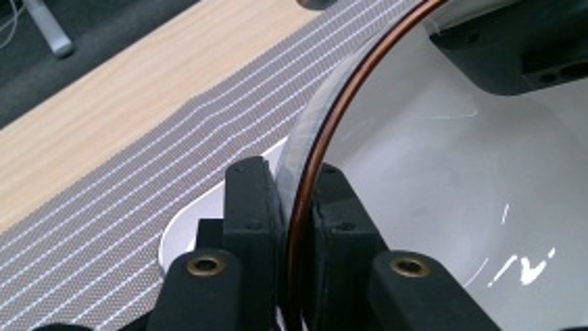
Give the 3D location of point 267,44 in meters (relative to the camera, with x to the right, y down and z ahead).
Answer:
(-0.020, -0.090, 0.339)

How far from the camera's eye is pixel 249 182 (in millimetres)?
93

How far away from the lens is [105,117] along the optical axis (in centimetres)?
31.9

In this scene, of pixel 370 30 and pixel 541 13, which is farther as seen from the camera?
pixel 370 30

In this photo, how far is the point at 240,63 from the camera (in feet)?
1.085

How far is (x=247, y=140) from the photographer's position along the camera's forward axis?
0.931ft

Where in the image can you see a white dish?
(186, 227)

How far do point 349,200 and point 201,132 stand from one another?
0.731ft

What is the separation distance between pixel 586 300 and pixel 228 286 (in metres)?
0.125

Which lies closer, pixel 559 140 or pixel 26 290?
pixel 559 140

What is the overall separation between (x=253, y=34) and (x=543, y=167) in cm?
25.2

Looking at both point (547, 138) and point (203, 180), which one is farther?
point (203, 180)

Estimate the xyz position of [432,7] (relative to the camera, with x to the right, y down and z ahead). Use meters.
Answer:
(0.025, -0.029, 0.087)

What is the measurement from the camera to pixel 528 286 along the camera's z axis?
14.5 cm

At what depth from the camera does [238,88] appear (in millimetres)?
314

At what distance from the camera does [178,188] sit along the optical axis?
26.9 cm

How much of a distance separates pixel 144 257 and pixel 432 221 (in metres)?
0.163

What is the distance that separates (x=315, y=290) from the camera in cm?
7.7

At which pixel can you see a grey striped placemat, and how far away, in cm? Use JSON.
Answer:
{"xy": [59, 238], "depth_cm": 25.9}
